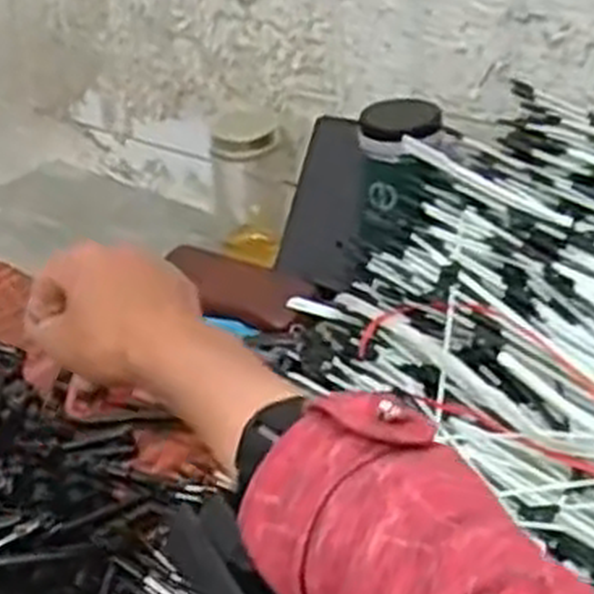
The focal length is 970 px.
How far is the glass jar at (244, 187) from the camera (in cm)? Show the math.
Edges: (248, 108), (248, 261)
True size ≈ 14.0 cm
Size in the image = 261 − 108 = 153 px
Depth = focal length × true size / size in the image = 970 × 14.0 / 153 = 88.8 cm
